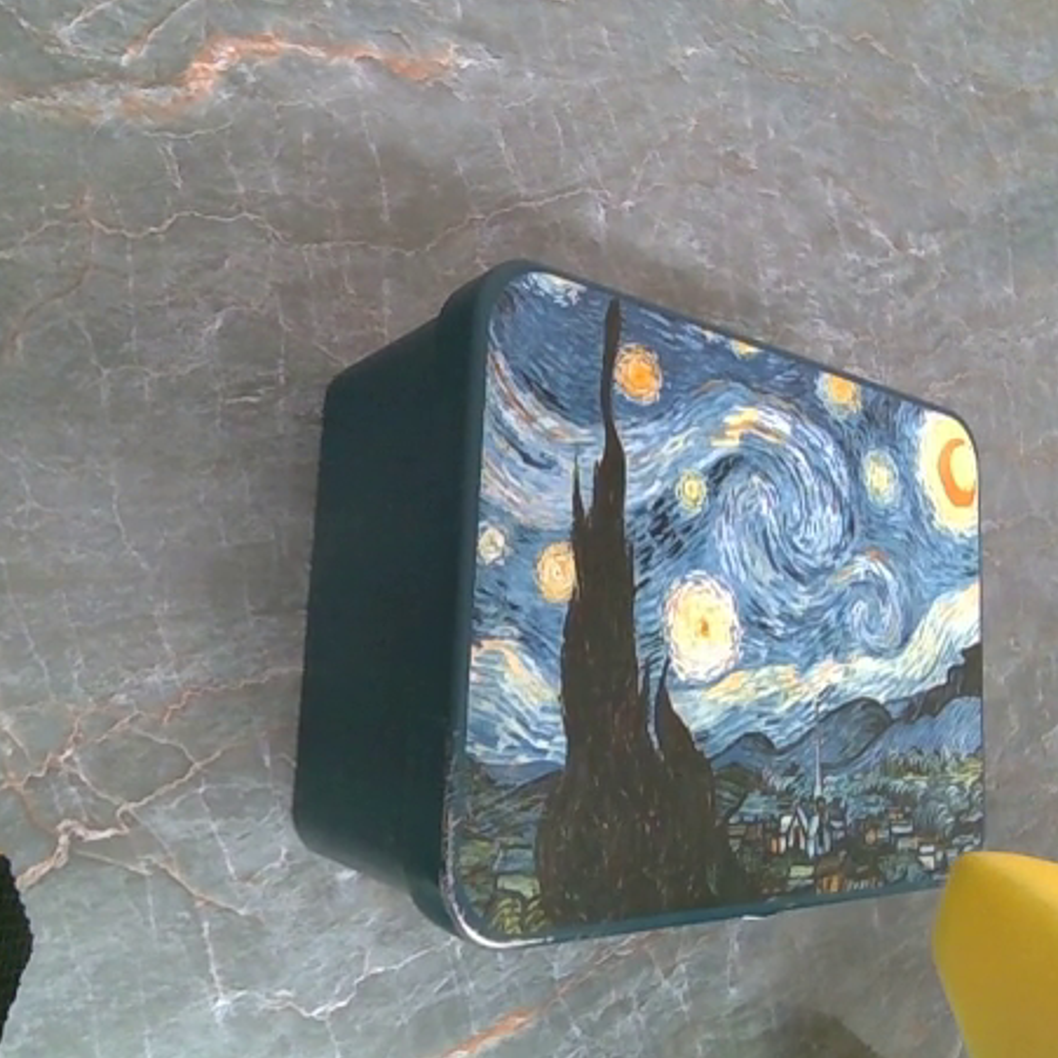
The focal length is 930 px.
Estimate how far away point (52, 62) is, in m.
0.205
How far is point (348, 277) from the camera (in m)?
0.241
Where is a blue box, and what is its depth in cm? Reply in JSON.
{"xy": [723, 625], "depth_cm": 19.9}
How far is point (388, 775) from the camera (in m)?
0.179
